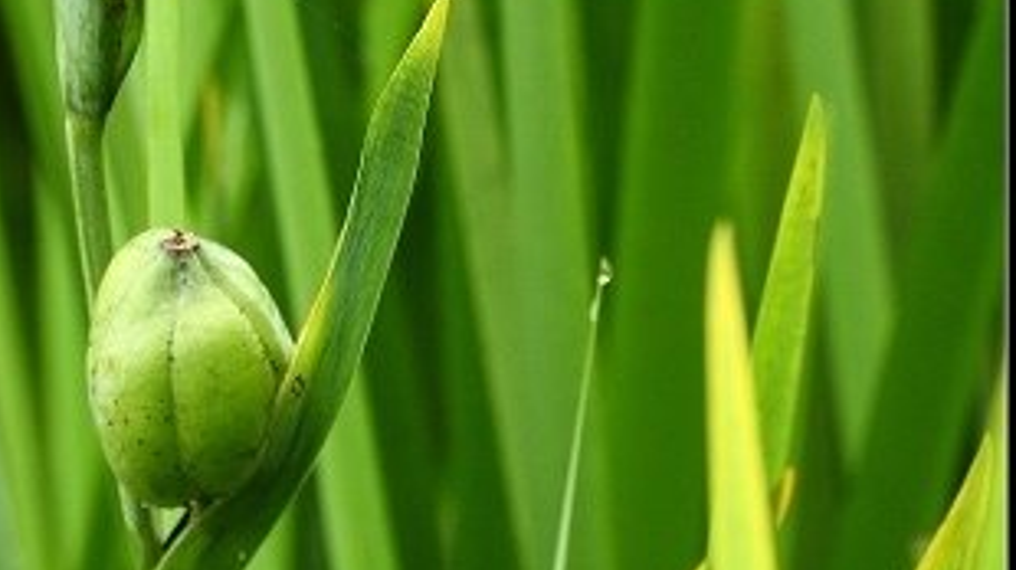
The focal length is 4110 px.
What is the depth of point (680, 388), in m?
0.799
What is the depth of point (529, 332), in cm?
72.2
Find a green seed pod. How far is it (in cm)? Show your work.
Position in the image: (181, 368)
Endpoints: (178, 506), (185, 234)
Apparent span = √((185 - 178)² + (506 - 234)²) = 272 px
True span ≈ 3.4 cm
Distance from the camera = focal length · true span / apparent span = 4110 · 3.4 / 272 = 51.4 cm
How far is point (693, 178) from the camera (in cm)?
78.5
